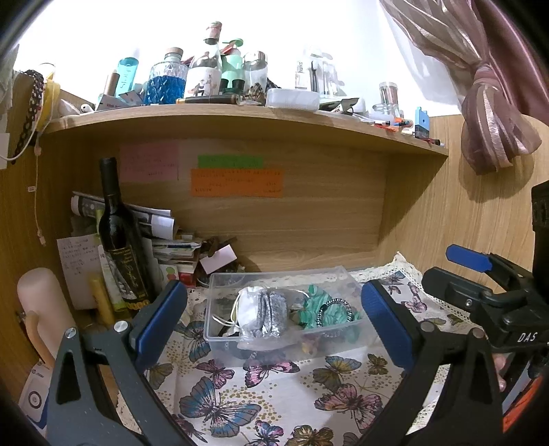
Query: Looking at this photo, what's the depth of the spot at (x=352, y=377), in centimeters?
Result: 20 cm
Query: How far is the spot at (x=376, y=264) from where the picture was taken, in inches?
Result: 22 in
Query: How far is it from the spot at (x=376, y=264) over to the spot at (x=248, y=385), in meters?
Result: 0.51 m
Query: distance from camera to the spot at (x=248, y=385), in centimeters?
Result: 20 cm
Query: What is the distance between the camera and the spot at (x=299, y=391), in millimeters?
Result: 190 mm
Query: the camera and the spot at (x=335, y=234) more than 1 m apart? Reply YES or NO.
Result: NO
